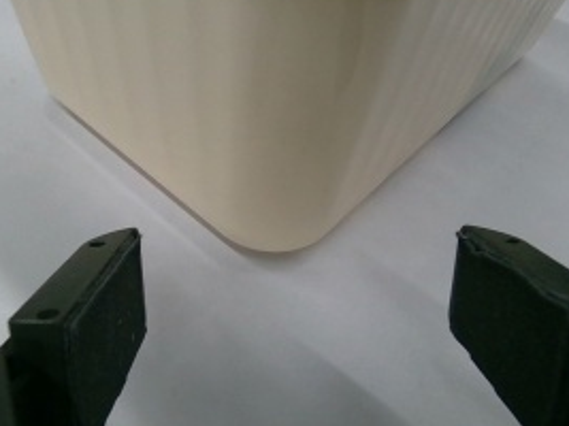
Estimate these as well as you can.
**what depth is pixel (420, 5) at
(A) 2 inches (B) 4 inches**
(B)

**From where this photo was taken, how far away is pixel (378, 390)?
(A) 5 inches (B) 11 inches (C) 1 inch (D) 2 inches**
(A)

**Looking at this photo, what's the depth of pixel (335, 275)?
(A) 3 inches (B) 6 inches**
(B)

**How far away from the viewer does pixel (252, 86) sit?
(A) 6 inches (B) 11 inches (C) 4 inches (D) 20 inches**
(C)

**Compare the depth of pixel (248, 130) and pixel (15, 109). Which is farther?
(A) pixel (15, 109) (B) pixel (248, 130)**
(A)

